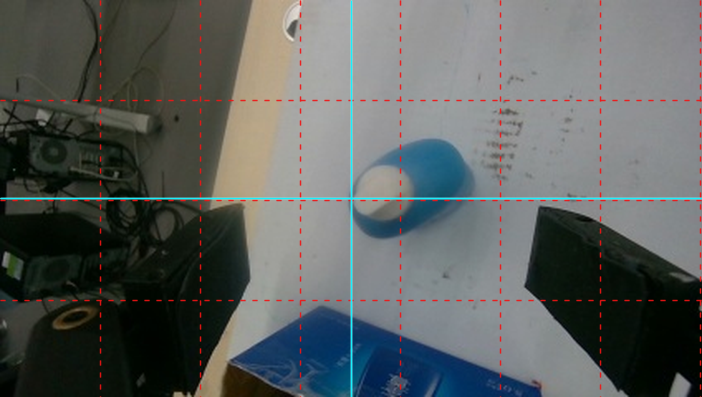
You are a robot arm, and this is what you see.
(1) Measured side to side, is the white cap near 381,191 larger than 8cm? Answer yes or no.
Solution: no
